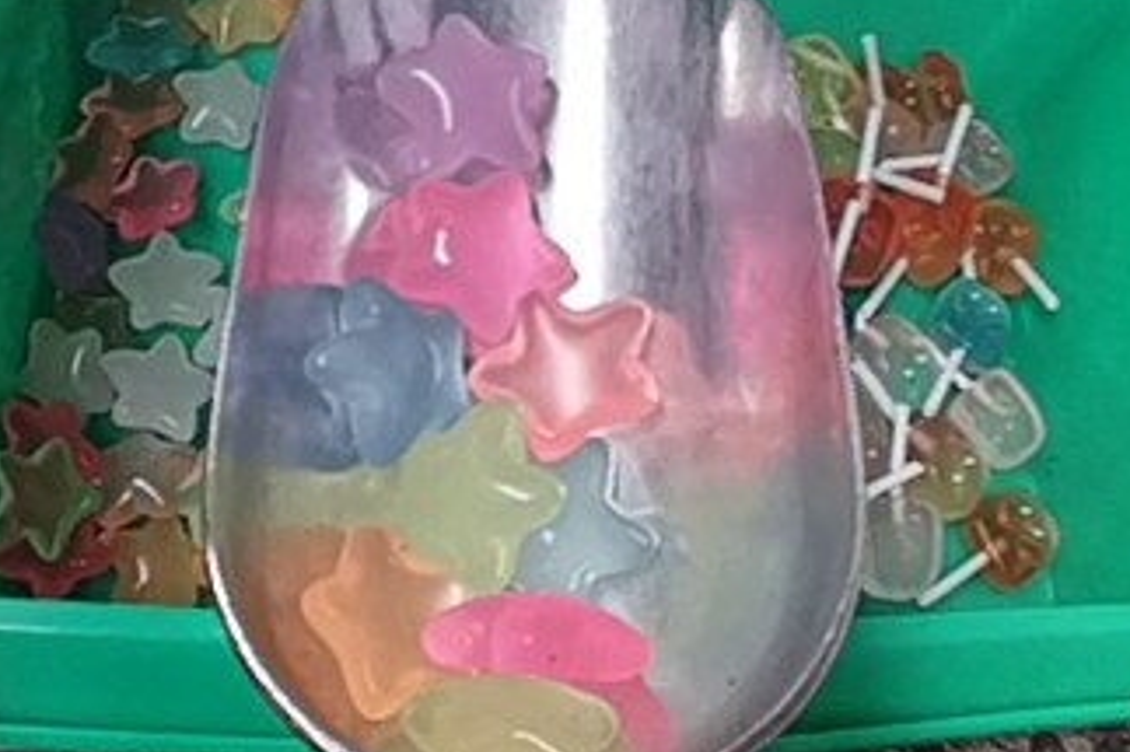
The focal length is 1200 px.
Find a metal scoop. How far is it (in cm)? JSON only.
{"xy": [676, 194], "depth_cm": 11.6}
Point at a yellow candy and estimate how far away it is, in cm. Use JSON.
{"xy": [523, 736], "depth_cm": 9.2}
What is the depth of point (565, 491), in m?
0.10
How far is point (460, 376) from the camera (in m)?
0.11
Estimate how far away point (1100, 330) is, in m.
0.24
